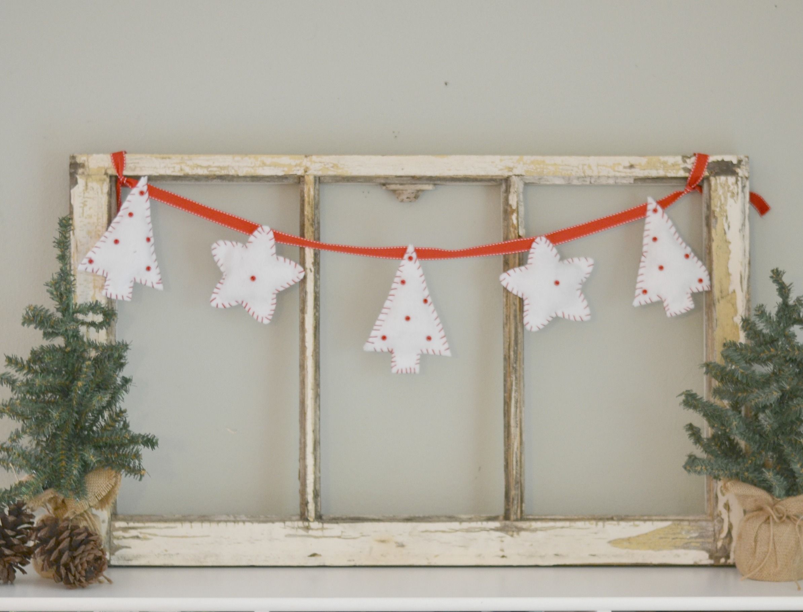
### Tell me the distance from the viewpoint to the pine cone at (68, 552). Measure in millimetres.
1091 mm

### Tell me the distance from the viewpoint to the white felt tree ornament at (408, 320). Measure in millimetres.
1193 mm

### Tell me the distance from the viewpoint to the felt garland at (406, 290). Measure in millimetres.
1195 mm

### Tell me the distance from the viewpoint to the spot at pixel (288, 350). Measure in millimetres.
1232 mm

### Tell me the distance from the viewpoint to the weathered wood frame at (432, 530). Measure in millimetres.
1193 mm

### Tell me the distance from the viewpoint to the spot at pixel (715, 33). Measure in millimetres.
1244 mm

